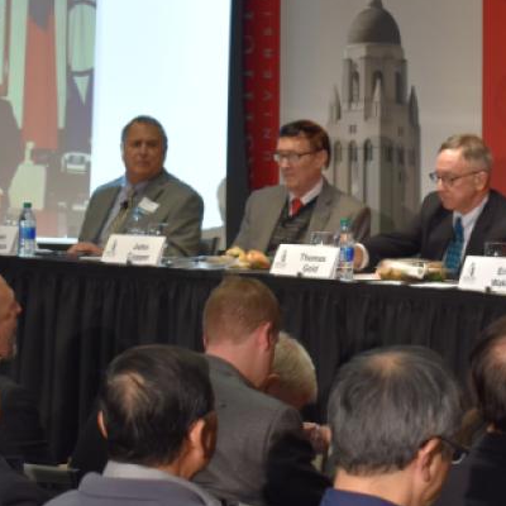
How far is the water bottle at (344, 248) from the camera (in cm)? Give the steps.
Endpoints: (348, 218), (345, 280)
Real span ~ 20.0 cm
Apparent span = sqrt((348 - 345)**2 + (280 - 218)**2) = 62 px
Focal length ~ 1630 px
Depth = focal length * real span / apparent span = 1630 * 20.0 / 62 = 525.8 cm
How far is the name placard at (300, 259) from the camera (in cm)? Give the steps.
Endpoints: (273, 258), (338, 262)
Real span ~ 21.2 cm
Apparent span = sqrt((338 - 273)**2 + (262 - 258)**2) = 65 px
Depth = focal length * real span / apparent span = 1630 * 21.2 / 65 = 531.6 cm
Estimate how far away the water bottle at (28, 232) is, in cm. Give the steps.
Endpoints: (27, 202), (27, 257)
Real span ~ 20.6 cm
Apparent span = 257 - 202 = 55 px
Depth = focal length * real span / apparent span = 1630 * 20.6 / 55 = 610.5 cm
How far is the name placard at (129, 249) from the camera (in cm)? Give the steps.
Endpoints: (103, 248), (164, 251)
Real span ~ 21.4 cm
Apparent span = sqrt((164 - 103)**2 + (251 - 248)**2) = 61 px
Depth = focal length * real span / apparent span = 1630 * 21.4 / 61 = 571.8 cm
